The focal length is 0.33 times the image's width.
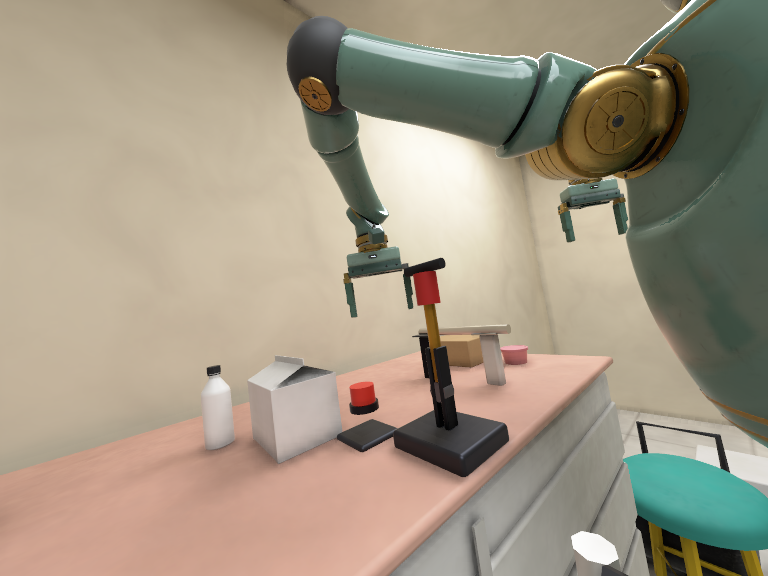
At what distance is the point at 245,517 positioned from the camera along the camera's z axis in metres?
0.383

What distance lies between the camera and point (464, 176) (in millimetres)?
2346

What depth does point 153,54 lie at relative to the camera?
106.2 centimetres

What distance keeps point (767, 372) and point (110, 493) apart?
2.993ft

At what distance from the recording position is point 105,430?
0.840 metres

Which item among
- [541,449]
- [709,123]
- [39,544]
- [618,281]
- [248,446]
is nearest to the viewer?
[709,123]

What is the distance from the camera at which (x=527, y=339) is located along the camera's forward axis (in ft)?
8.607

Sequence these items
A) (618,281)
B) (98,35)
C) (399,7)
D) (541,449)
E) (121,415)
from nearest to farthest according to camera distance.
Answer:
(541,449) < (121,415) < (98,35) < (399,7) < (618,281)

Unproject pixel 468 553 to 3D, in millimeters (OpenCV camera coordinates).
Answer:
(120, 378, 396)

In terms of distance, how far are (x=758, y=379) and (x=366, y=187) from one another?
1.722 feet

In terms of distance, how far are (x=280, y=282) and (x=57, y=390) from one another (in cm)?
72.1

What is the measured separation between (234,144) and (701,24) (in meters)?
1.387

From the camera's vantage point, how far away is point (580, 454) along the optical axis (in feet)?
2.160

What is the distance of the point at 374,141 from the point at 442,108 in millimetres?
1608

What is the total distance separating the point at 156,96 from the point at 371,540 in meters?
1.506

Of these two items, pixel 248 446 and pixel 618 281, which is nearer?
pixel 248 446

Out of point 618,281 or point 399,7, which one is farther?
point 618,281

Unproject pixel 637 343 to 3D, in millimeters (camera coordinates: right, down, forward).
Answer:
(2234, 489, 2447)

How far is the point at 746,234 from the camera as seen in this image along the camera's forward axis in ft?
0.748

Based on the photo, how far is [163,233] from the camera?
1.000m

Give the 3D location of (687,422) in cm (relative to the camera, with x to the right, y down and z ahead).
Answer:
(240.0, 106.4, 219.6)

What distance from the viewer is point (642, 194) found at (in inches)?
12.81

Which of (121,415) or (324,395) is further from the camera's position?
(121,415)
